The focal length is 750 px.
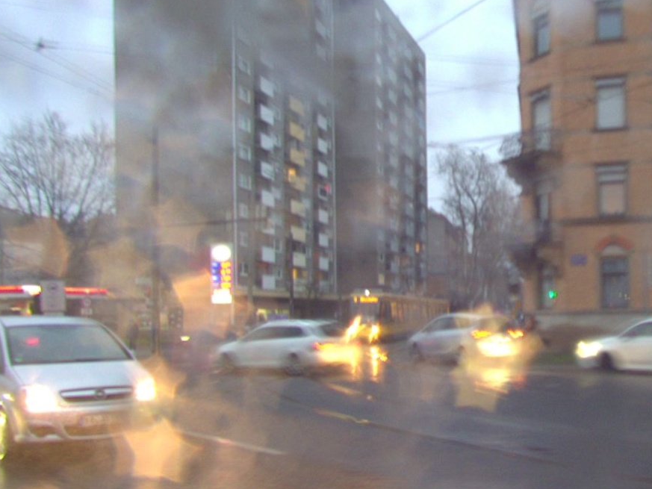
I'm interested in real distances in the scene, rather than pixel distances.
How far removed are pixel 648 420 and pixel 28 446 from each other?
7.91 m

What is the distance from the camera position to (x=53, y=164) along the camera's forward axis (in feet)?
189

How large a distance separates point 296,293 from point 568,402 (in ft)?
216

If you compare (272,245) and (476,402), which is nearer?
(476,402)

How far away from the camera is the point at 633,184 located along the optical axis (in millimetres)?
27464

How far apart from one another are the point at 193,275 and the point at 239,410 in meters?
61.5

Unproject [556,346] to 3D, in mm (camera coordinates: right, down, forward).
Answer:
(9109, 3918, 28432)

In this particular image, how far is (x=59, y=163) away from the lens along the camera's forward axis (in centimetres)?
5296

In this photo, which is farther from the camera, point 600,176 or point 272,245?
point 272,245

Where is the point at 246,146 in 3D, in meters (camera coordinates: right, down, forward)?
(-7.42, -9.17, 76.43)

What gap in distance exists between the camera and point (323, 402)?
14.3 metres

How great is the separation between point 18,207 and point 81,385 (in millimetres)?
49913

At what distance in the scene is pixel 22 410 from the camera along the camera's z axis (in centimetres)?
926

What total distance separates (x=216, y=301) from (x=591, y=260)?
122ft

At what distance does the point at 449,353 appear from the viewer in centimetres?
2303

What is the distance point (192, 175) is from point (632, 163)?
53.5m

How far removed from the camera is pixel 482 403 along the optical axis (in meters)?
12.5

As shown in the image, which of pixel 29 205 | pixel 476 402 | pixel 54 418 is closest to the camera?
pixel 54 418

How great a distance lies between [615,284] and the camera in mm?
27840

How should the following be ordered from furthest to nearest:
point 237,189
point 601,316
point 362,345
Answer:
point 237,189
point 601,316
point 362,345

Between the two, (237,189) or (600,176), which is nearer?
(600,176)

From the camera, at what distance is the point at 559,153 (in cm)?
2896

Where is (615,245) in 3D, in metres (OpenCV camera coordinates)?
(11.13, 0.01, 27.57)
